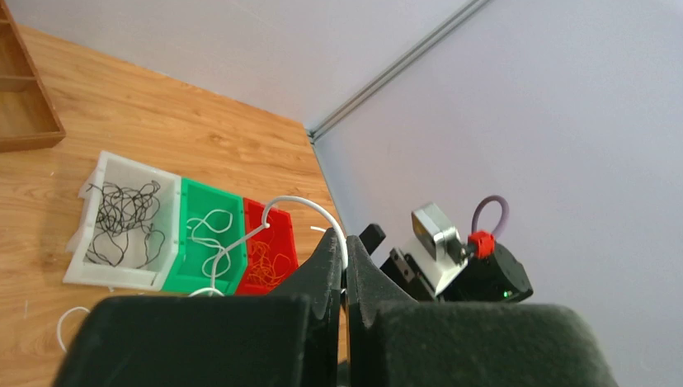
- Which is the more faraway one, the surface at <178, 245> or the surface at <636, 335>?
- Looks like the surface at <636, 335>.
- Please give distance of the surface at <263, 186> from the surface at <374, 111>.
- approx 44.5 centimeters
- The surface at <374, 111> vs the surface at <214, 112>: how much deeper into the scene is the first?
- 24.0 centimeters more distance.
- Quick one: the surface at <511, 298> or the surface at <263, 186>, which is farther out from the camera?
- I think the surface at <263, 186>.
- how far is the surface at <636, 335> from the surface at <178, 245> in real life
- Around 85.8 centimeters.
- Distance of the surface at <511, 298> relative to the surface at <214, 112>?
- About 76.2 centimeters, straight-line.
